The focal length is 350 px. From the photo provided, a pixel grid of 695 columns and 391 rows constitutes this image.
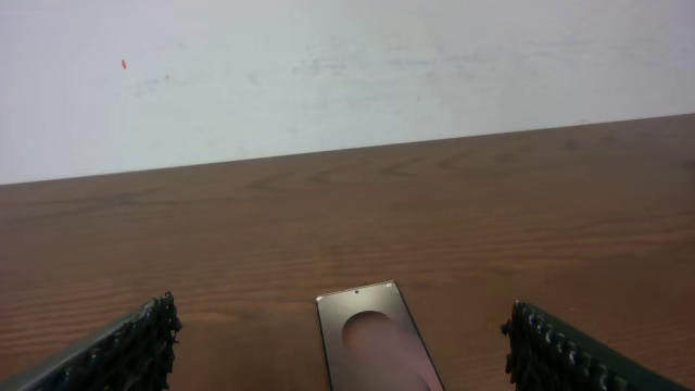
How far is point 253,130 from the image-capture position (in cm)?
58.9

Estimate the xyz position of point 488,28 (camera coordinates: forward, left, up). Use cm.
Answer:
(58.2, -22.9, 27.8)

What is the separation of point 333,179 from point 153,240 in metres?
0.25

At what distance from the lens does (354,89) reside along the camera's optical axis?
589mm

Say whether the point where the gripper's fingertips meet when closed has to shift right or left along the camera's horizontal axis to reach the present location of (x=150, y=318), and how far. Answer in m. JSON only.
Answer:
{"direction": "left", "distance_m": 0.046}

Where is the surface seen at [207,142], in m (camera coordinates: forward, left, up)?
(0.583, 0.235, 0.088)

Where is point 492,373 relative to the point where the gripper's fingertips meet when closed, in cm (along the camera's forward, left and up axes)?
(16.4, -10.7, -9.8)

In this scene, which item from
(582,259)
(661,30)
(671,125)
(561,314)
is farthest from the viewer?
(671,125)

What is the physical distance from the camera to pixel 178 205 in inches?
18.88

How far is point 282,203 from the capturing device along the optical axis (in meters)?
0.47

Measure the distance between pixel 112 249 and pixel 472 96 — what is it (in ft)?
1.96

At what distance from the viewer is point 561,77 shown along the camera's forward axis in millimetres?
650

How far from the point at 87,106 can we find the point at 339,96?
0.38 meters

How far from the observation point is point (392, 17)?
21.49 inches

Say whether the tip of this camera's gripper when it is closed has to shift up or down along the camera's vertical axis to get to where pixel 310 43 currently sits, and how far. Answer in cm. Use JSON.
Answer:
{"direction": "up", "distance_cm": 26.8}

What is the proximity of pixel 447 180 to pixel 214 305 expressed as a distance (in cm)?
35.2

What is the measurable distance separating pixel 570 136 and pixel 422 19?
352 mm

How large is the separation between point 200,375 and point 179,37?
1.494 feet

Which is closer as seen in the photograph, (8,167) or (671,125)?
(8,167)

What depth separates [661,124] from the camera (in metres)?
0.69

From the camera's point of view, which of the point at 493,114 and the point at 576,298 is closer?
the point at 576,298

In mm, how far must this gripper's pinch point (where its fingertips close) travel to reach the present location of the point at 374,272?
265

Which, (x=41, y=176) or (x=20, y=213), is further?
(x=41, y=176)

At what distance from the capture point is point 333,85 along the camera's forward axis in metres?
0.58

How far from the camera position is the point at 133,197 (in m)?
0.50

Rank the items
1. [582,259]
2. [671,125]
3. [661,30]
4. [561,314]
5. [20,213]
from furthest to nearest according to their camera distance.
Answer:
1. [671,125]
2. [661,30]
3. [20,213]
4. [582,259]
5. [561,314]

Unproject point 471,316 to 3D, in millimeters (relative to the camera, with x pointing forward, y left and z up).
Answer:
(304, -105, -104)
